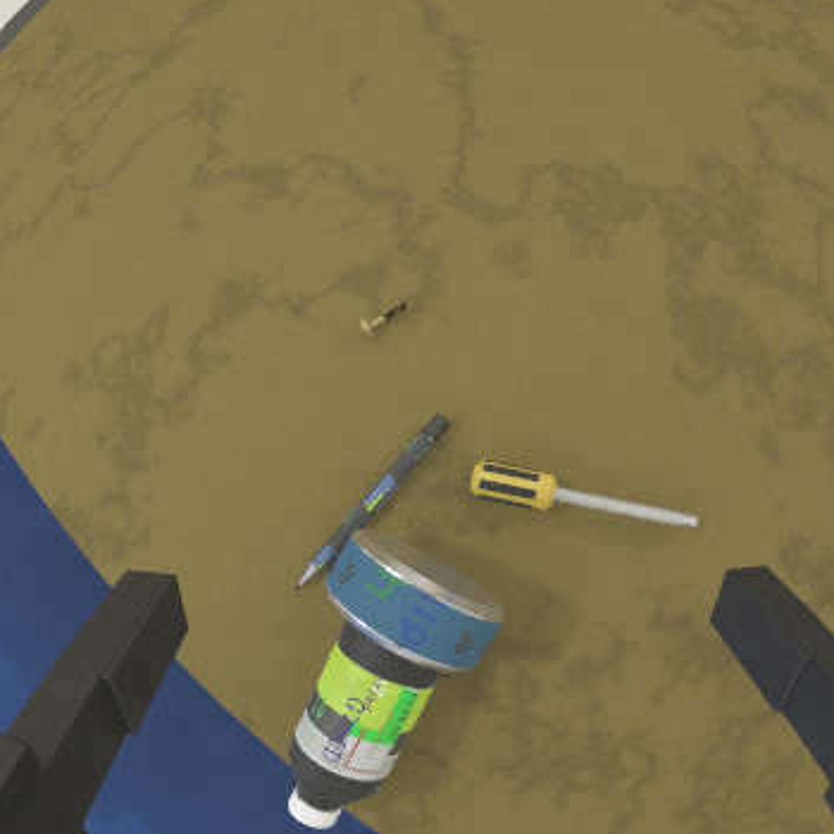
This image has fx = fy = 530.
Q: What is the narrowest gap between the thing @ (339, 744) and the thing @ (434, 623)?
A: 0.5 cm
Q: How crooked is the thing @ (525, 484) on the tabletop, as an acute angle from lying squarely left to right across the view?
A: 13°
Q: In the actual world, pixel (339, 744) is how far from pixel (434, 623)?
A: 9.0 cm
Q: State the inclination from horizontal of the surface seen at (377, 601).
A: 13°
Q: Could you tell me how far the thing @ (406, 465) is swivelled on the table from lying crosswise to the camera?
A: 48°
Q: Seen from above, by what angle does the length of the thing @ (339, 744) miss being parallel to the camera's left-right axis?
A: 66°
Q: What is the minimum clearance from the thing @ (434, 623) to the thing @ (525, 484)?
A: 4.1 cm
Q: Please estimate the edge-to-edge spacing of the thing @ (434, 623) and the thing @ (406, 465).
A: 1.9 cm
